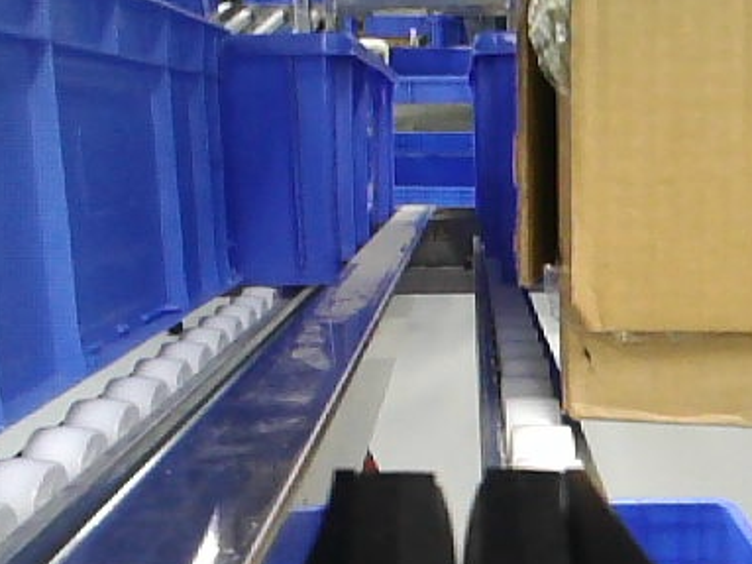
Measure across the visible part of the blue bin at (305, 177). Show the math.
True size ≈ 16.6 cm
Edge pixels: (305, 36), (305, 283)
Size in pixels = 283 − 36 = 247 px
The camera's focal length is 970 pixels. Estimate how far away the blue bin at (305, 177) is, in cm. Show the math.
Depth = focal length × true size ÷ size in pixels = 970 × 16.6 ÷ 247 = 65.2 cm
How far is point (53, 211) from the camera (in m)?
0.361
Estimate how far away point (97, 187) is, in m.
0.420
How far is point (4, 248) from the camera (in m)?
0.331
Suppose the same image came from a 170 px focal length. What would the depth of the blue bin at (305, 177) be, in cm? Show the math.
Depth = focal length × true size ÷ size in pixels = 170 × 16.6 ÷ 247 = 11.4 cm
